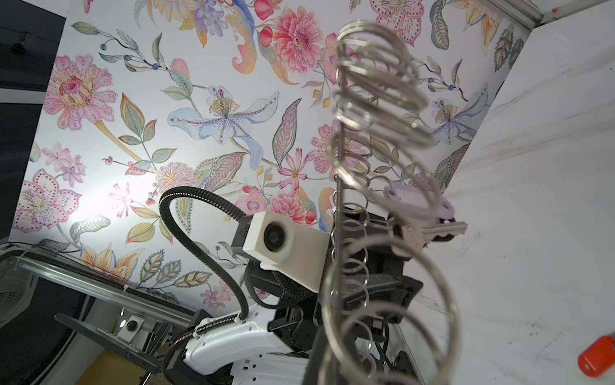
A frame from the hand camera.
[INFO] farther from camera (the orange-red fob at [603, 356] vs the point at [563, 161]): the point at [563, 161]
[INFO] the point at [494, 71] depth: 65.7 cm
